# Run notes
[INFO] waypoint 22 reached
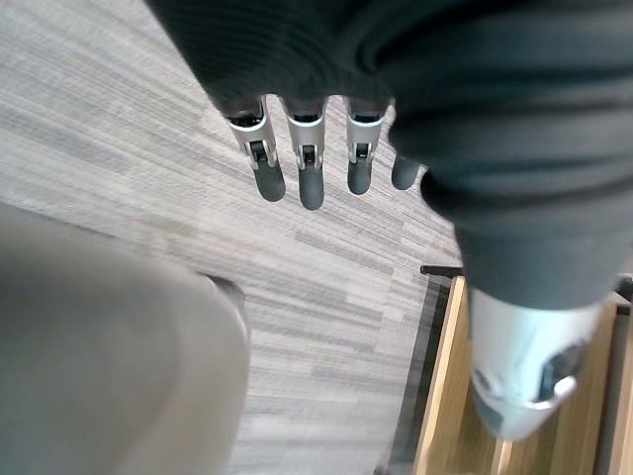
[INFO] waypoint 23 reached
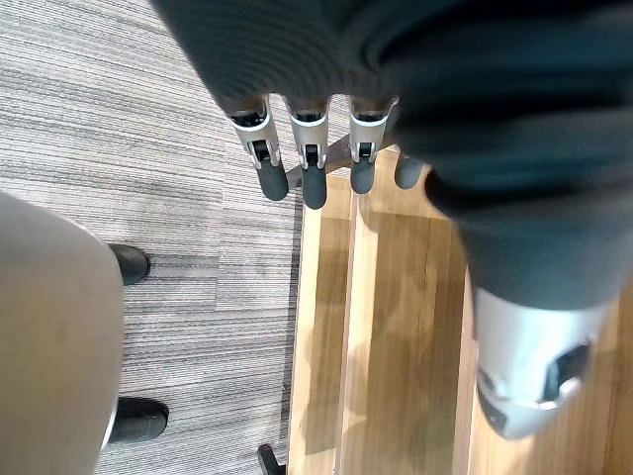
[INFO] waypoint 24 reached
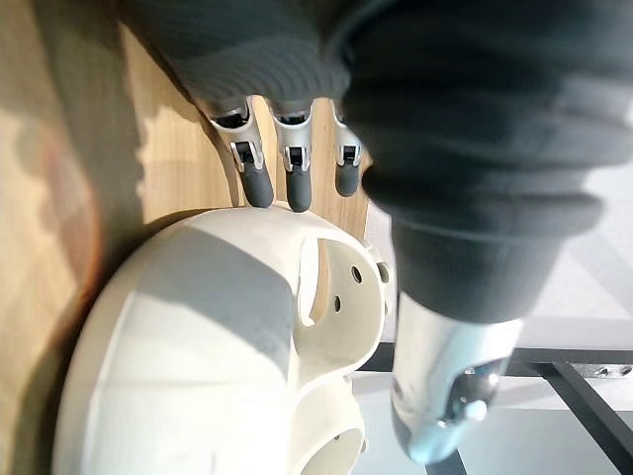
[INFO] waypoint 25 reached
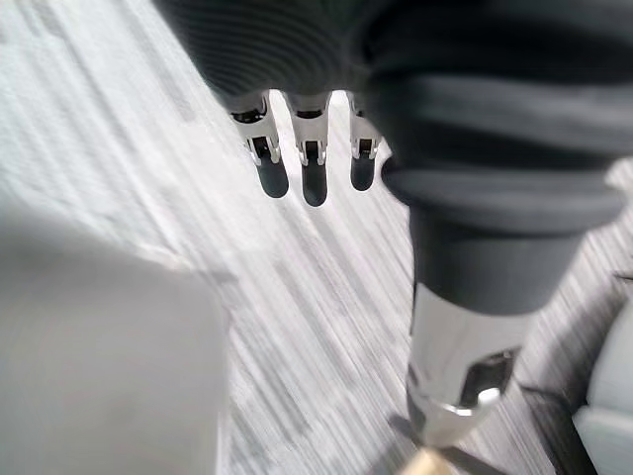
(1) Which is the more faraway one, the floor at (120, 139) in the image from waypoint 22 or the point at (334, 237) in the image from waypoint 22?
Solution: The point at (334, 237) in the image from waypoint 22
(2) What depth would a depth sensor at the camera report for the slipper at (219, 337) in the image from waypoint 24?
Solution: 82 mm
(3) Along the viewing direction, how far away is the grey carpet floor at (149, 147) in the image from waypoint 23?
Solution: 494 mm
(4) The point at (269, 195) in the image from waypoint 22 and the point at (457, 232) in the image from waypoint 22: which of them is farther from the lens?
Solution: The point at (269, 195) in the image from waypoint 22
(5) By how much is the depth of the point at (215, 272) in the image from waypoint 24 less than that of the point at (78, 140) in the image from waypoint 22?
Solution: 353 mm
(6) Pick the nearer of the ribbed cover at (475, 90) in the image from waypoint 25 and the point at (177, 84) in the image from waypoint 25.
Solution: The ribbed cover at (475, 90) in the image from waypoint 25
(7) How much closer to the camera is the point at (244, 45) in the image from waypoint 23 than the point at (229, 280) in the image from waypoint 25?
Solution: 480 mm
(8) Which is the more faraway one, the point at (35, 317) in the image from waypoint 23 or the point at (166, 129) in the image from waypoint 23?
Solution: The point at (166, 129) in the image from waypoint 23
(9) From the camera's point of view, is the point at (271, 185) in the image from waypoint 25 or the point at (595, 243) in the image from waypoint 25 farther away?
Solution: The point at (595, 243) in the image from waypoint 25
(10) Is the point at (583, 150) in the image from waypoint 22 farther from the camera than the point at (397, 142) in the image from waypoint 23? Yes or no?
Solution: No
